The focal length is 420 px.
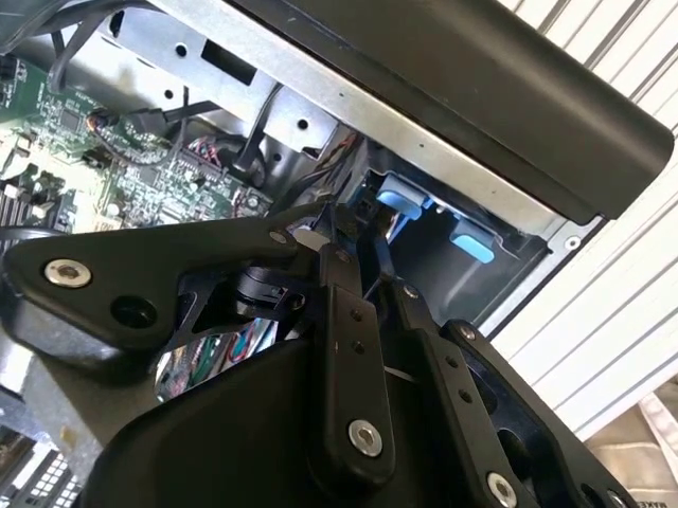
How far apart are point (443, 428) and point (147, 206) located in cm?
28.5

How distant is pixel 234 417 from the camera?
0.07m

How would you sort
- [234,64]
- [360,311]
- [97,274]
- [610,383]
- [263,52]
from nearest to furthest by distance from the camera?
1. [97,274]
2. [360,311]
3. [263,52]
4. [234,64]
5. [610,383]

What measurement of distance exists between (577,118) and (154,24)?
0.17m

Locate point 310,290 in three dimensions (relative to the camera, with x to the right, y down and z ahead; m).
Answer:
(-0.006, 0.009, 0.100)

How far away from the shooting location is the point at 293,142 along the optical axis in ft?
0.65

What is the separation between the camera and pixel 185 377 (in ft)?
0.91

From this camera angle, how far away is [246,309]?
0.339 feet

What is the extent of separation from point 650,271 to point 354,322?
341mm

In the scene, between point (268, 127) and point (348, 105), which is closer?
point (348, 105)

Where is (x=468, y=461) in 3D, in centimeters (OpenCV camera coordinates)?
(2.1, 3.4, 6.7)

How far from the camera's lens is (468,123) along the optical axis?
123 mm

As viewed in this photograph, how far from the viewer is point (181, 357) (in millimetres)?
271

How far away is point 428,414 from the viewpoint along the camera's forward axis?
0.08 m

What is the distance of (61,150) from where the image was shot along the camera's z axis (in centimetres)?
28.7

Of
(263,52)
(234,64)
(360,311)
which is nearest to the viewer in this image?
(360,311)

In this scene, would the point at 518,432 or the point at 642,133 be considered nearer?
the point at 518,432

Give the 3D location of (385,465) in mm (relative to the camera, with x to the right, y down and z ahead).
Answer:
(7, 31, 62)

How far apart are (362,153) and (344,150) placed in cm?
3.7

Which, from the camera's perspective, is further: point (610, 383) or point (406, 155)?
point (610, 383)

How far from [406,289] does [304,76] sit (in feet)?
0.22

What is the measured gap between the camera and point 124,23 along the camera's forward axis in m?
0.18

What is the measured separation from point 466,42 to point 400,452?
10.4 centimetres
